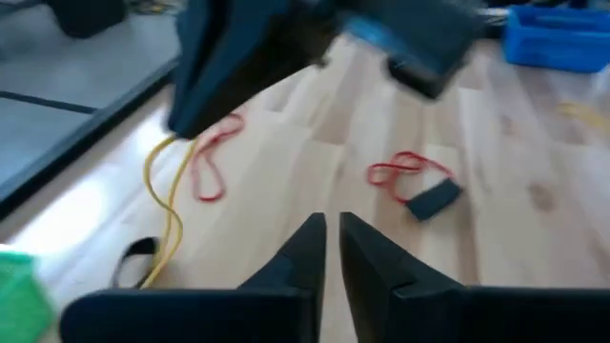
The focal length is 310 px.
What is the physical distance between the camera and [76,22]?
2733 millimetres

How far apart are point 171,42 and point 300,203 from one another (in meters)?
3.021

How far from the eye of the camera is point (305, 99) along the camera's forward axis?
1.377 feet

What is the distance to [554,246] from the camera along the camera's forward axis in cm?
25.2

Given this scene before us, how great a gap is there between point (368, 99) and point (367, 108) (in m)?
0.022

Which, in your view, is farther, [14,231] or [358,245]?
[14,231]

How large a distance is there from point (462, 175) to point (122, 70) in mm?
2732

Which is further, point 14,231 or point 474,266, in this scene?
point 14,231

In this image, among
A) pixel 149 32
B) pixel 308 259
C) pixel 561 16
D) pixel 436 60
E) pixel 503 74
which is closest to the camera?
pixel 308 259

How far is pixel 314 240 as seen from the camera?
3.18 inches

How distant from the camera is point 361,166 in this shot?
32.4 centimetres

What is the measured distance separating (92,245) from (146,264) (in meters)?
0.056

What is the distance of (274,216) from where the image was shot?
27.8 cm

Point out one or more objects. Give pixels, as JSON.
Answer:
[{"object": "band", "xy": [170, 201]}]

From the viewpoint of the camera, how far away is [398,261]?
0.069 m

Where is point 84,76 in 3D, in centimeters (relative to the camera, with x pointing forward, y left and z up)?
(231.7, 168.8, 73.9)

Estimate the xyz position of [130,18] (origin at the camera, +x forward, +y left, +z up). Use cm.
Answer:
(319.1, 184.6, 162.5)

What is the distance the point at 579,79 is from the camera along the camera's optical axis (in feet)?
1.472
